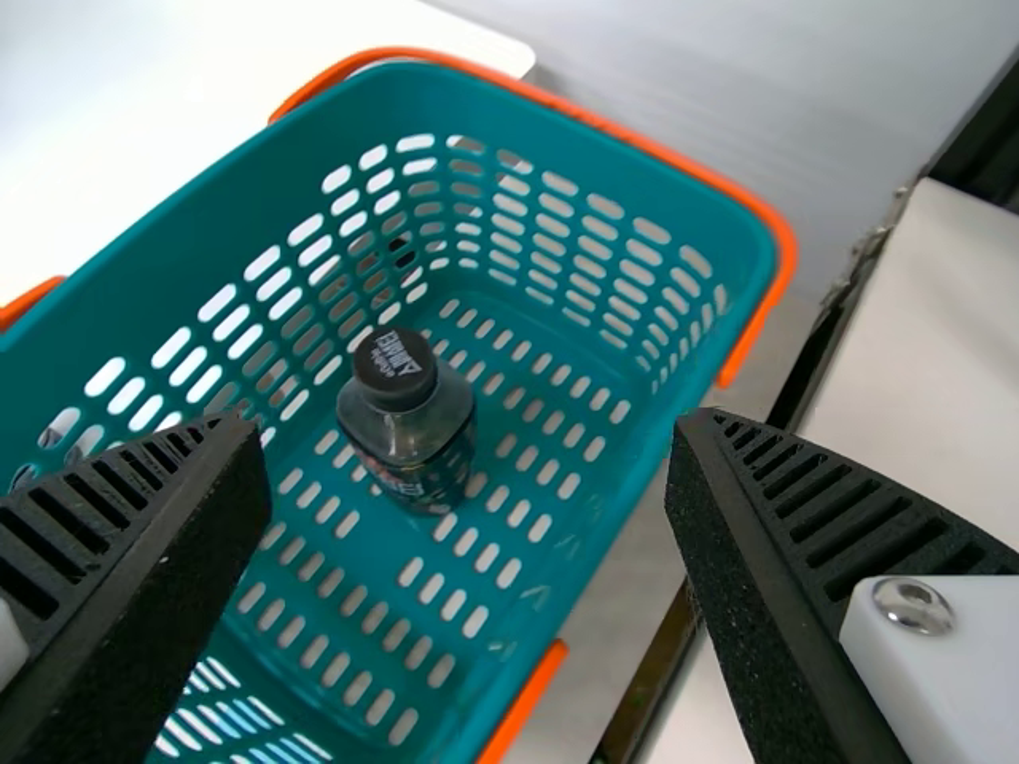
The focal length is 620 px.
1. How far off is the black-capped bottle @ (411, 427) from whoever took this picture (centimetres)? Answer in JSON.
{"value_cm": 31.2}
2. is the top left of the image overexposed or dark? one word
Overexposed
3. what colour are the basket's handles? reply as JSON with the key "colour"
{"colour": "orange"}
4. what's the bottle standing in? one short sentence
It's standing in a plastic basket with slotted sides and a slotted base.
